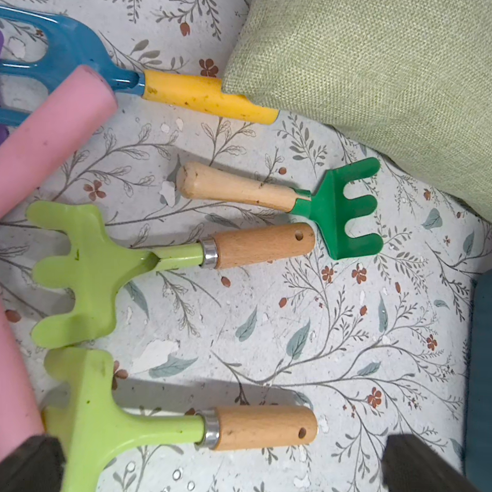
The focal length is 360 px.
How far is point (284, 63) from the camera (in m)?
0.206
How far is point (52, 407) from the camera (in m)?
0.186
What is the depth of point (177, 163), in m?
0.246
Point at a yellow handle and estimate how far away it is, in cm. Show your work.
Position in the image: (194, 93)
Opposite edges: (145, 80), (277, 111)
Apparent size = √((277 − 145)² + (111 − 80)²) = 136 px
Physical size ≈ 9.3 cm
Depth = focal length × physical size / apparent size = 360 × 9.3 / 136 = 24.6 cm
